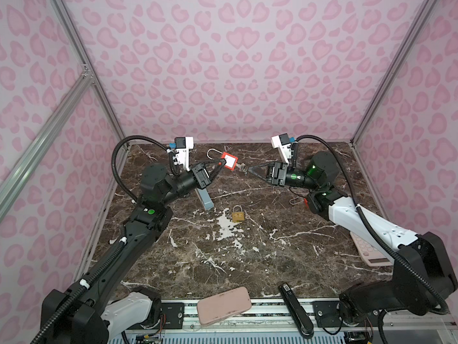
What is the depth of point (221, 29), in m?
0.86
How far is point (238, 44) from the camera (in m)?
0.91
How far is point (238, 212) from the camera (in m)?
0.97
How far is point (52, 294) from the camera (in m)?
0.41
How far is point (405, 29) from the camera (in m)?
0.86
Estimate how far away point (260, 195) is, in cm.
103.0
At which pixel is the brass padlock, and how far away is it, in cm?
(237, 216), 95.2 cm
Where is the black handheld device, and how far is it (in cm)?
(302, 318), 70.2 cm
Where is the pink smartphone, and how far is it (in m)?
(218, 307), 0.749 m
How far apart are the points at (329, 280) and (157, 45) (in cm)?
103.5
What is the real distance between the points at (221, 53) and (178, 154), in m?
0.51
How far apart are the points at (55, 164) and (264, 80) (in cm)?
83.2
